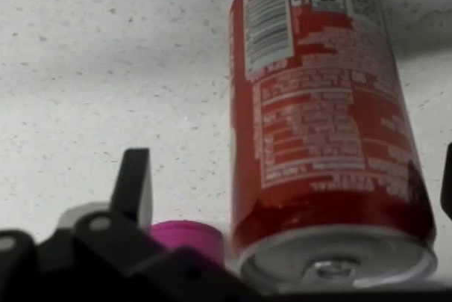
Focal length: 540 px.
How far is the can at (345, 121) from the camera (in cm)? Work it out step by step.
Physical span ≈ 5.3 cm
Edge pixels: (231, 131), (408, 117)
Span in pixels = √((408 - 231)² + (131 - 117)²) = 178 px
Depth = focal length · physical span / span in pixels = 540 · 5.3 / 178 = 16.1 cm
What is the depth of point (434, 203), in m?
0.347
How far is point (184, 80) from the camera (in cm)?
25.3
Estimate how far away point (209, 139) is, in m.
0.293
